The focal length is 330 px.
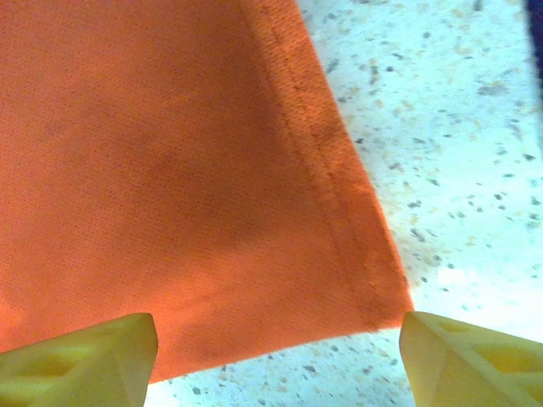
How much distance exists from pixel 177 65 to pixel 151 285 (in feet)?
0.259

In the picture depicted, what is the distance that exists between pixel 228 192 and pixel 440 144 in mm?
68

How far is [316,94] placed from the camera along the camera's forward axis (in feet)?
0.333

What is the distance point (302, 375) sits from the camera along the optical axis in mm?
127

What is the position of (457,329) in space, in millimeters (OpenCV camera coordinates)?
(44, 29, 78)

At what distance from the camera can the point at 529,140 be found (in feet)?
0.312

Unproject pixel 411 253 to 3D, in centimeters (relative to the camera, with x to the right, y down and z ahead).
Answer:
(4.5, 1.5, 10.9)

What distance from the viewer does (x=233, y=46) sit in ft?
0.336

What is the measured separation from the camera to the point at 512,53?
0.298 ft

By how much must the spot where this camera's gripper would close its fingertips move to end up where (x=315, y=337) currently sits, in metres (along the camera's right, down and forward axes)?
(0.014, 0.012, 0.024)

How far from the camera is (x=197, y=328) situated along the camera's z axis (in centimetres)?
12.6

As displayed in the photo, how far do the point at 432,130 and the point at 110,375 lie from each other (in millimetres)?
106

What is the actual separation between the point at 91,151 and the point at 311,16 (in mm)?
88

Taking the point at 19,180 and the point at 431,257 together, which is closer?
the point at 431,257

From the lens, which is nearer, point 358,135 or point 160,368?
point 358,135

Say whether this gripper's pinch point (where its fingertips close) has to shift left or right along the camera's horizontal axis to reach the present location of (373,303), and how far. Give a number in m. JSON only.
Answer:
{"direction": "right", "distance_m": 0.032}

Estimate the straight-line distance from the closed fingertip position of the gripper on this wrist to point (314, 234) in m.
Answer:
0.032

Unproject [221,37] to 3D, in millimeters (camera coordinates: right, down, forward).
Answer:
(-16, -53, 103)

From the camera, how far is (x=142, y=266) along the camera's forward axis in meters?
0.124

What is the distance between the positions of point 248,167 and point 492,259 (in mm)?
83

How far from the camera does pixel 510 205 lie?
0.100 m

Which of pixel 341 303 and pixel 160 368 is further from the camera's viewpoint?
pixel 160 368

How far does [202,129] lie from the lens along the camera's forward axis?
110 millimetres

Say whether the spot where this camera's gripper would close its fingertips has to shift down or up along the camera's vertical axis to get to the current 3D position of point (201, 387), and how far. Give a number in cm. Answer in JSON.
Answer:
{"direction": "down", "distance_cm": 4.1}

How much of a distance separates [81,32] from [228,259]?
0.298 ft
